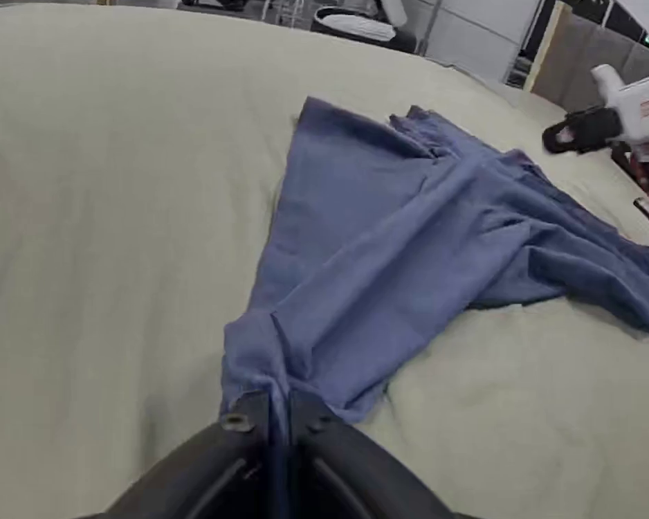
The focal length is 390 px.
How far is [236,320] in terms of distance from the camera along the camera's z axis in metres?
0.194

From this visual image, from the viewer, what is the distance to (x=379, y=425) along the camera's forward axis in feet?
0.599

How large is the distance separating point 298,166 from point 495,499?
28.3cm

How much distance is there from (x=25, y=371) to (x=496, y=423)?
0.807 feet

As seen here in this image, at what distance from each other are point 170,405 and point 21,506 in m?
0.081

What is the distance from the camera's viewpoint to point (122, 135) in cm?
30.4

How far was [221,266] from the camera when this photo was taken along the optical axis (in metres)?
0.228

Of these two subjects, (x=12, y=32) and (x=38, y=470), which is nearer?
(x=38, y=470)

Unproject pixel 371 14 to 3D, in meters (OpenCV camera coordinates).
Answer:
(0.388, -1.754, 2.467)

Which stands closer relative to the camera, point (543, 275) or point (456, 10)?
point (543, 275)

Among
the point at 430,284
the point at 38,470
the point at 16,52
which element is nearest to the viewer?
the point at 38,470

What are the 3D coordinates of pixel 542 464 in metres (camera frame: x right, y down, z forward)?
(0.128, 0.119, 0.189)

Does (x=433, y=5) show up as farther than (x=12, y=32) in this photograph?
Yes

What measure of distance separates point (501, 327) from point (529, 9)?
2.989 meters

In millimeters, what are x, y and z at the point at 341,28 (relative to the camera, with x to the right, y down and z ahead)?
(140, -1452, 2208)

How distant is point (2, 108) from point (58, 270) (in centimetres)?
25.4

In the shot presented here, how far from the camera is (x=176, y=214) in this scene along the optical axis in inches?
9.84

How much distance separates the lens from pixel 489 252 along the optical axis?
297 mm

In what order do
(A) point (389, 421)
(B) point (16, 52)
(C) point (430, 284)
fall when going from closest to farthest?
(A) point (389, 421) < (C) point (430, 284) < (B) point (16, 52)

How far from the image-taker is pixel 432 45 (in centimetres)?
311.9

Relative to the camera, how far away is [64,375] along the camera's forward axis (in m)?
0.149

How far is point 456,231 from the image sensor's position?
0.307 meters

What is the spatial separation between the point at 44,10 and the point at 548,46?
1.571 meters
